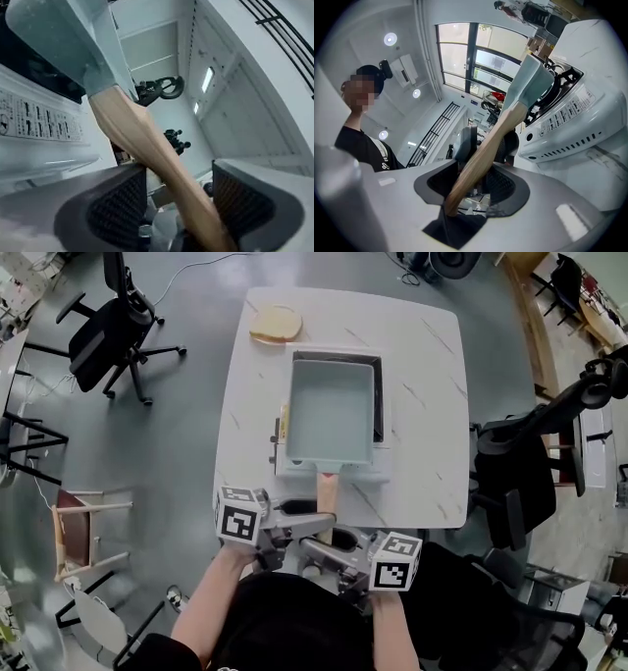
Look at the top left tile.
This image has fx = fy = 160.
The estimated distance from pixel 190,159 to the handle near 149,155 is 6.21 m.
The estimated distance from pixel 267,34 to pixel 288,54 is 0.49 m.
The estimated distance from pixel 162,5 to pixel 256,118 is 3.19 m.
The estimated distance from pixel 258,87 to pixel 154,49 is 3.20 m.
